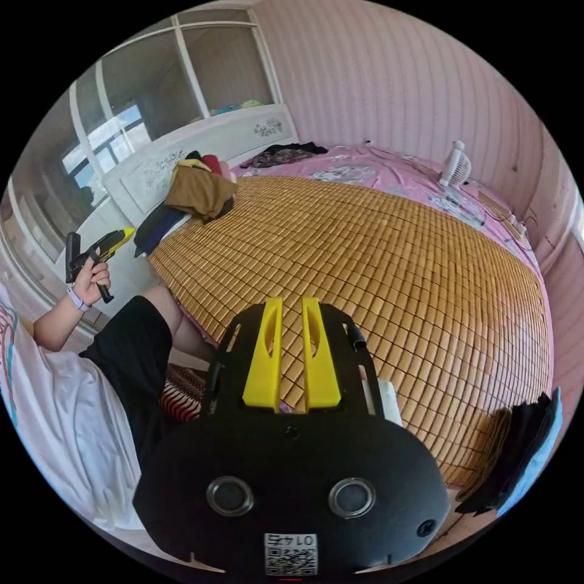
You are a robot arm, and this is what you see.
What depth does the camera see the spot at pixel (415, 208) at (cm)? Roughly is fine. Approximately 56 centimetres.
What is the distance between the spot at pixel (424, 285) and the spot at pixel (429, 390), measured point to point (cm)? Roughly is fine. 26 centimetres or so.
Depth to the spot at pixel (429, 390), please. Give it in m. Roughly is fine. It's 0.24 metres away.
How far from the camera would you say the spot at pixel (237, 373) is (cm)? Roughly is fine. About 7 centimetres.
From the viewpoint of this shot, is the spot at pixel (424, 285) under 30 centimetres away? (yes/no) No
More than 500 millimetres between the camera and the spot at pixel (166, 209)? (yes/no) Yes
